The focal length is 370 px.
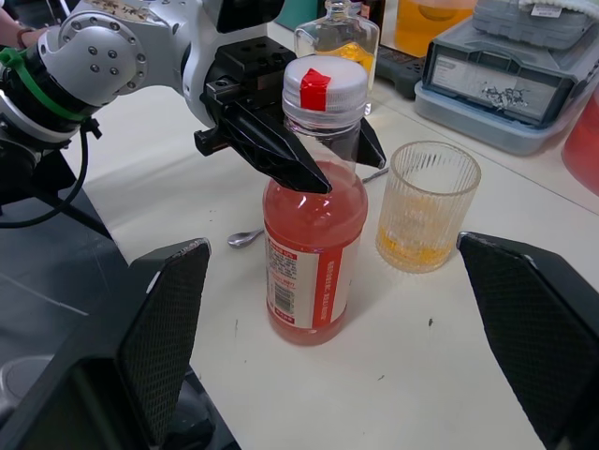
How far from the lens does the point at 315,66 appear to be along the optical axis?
0.504 feet

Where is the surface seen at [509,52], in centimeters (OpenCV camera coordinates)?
(23.8, -19.2, 41.4)

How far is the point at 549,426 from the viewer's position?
0.07 meters

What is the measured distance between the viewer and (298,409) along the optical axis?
0.24 m

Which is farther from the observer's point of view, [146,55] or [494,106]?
[494,106]

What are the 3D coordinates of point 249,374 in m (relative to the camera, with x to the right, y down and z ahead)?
(-0.036, 0.109, 0.260)

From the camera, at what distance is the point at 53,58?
0.23 metres

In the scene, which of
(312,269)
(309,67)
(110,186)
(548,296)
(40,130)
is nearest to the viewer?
(548,296)

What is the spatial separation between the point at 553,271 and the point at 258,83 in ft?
0.55

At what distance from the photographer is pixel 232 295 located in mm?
305

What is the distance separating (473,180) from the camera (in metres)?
0.28

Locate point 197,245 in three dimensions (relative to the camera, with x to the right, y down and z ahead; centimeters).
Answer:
(-2.7, 0.6, 9.6)

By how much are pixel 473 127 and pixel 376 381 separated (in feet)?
1.10

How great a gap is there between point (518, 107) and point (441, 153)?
198mm

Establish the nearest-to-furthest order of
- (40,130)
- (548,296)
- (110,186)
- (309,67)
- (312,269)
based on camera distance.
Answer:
(548,296) < (309,67) < (312,269) < (40,130) < (110,186)

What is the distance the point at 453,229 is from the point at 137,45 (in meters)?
0.26

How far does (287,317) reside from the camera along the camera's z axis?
0.25m

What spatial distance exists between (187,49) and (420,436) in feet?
0.93

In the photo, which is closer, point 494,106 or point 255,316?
point 255,316

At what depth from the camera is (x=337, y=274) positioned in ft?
0.72

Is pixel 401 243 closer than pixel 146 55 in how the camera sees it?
No

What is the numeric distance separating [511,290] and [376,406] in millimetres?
201

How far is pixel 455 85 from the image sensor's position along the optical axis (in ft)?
1.50
